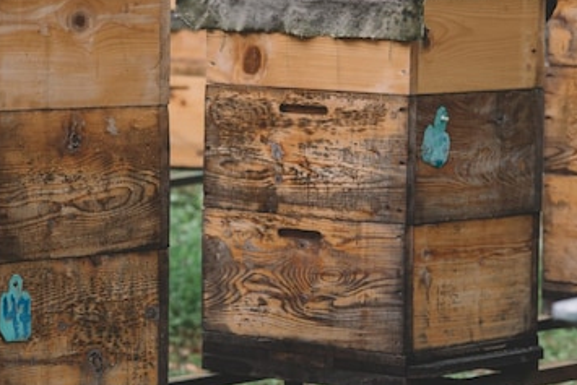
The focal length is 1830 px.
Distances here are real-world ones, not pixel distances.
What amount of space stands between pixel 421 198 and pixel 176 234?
5.02 meters

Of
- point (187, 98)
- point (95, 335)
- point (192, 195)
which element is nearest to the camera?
point (95, 335)

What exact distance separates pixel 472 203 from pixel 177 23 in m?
2.39

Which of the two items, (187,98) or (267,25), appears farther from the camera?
(187,98)

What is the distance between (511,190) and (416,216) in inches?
15.3

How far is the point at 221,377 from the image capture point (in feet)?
16.4

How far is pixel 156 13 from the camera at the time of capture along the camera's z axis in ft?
14.3

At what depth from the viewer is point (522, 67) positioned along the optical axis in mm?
4814

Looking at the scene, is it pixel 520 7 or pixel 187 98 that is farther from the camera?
pixel 187 98

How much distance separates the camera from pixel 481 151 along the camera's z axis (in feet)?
15.5

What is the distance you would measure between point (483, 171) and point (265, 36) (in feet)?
2.17

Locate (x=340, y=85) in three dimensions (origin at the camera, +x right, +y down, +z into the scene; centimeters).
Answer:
(13, -27, 459)

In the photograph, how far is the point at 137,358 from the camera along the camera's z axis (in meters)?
4.37

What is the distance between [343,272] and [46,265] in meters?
0.85

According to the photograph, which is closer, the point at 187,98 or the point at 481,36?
the point at 481,36

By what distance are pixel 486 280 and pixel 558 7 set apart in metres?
1.05

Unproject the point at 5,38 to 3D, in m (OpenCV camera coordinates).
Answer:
(-0.62, -0.34, 4.01)

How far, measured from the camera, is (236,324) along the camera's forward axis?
4.89 meters

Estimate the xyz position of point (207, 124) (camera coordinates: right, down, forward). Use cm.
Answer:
(-22, -18, 483)

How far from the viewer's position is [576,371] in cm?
539

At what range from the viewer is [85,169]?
4.23 m

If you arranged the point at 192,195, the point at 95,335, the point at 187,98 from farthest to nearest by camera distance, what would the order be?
the point at 192,195 → the point at 187,98 → the point at 95,335

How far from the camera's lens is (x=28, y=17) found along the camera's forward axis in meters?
4.06
